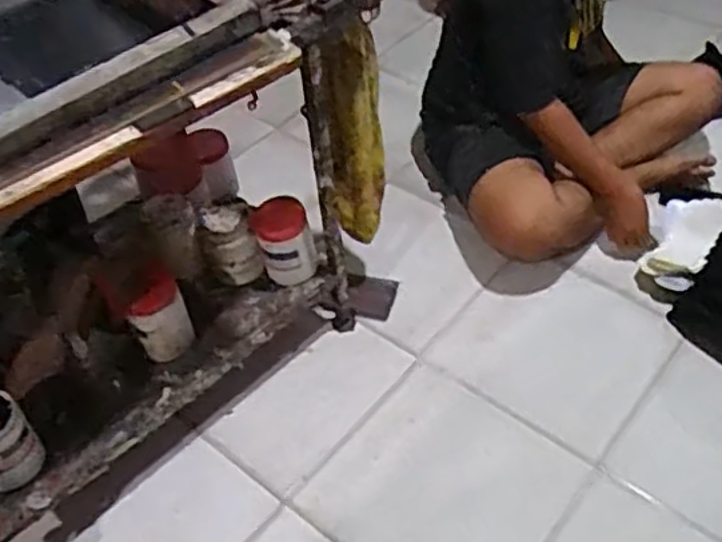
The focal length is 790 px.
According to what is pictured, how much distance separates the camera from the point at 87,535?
4.675 feet

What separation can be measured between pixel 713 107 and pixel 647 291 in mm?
520

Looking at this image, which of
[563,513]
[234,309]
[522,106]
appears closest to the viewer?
[563,513]

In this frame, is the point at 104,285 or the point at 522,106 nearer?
the point at 104,285

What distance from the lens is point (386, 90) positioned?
210.4cm

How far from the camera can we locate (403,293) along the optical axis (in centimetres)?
178.4

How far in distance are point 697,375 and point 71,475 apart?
1196 mm

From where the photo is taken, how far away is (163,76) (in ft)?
3.424

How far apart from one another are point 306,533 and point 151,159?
0.803m

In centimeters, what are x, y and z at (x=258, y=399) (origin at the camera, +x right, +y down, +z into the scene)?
(-20.8, 25.9, 160.1)

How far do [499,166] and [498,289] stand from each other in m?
0.285

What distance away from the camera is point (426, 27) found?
2.594 m

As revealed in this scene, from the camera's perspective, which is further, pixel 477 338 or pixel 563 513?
pixel 477 338

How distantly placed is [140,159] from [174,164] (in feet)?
0.248

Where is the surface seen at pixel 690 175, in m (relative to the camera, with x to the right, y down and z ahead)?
(0.800, -0.232, 1.908)

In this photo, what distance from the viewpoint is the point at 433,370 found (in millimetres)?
1630

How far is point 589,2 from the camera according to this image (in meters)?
1.823

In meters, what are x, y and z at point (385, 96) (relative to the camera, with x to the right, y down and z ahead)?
(0.064, -0.466, 2.098)

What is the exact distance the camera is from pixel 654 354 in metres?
1.586

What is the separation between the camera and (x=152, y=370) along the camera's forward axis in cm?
143.5

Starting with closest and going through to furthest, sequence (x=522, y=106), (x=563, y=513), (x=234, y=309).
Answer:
(x=563, y=513)
(x=234, y=309)
(x=522, y=106)

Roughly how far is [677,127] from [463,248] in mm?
602

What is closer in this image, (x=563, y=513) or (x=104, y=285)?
(x=563, y=513)
